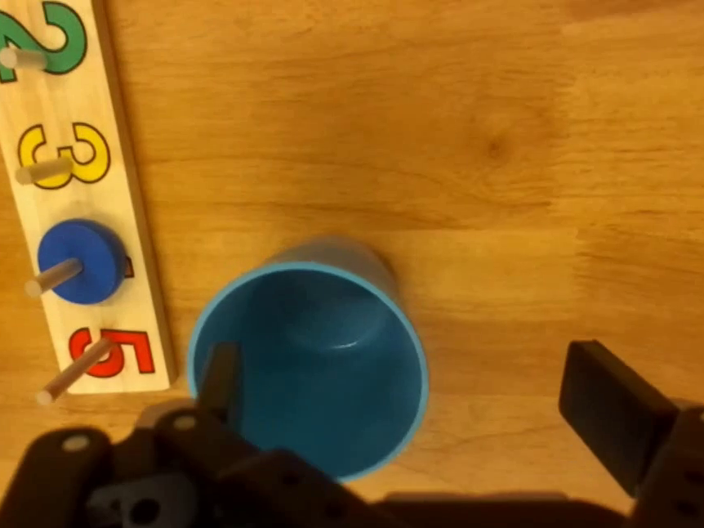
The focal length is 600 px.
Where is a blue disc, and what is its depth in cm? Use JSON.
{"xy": [90, 261], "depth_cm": 25.8}
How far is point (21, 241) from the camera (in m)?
0.285
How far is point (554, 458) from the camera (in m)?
0.281
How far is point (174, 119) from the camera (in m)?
0.254
